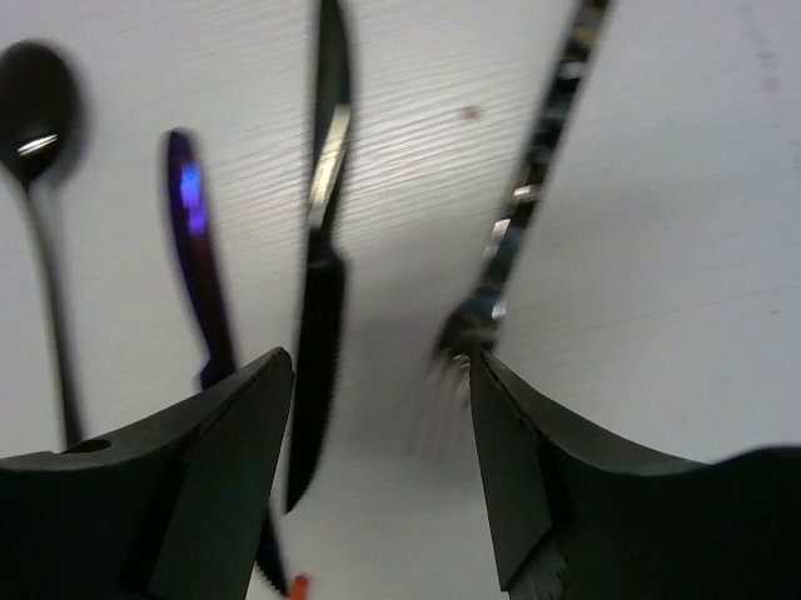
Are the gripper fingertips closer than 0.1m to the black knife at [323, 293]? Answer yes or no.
Yes
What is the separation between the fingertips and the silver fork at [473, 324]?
About 0.066m.
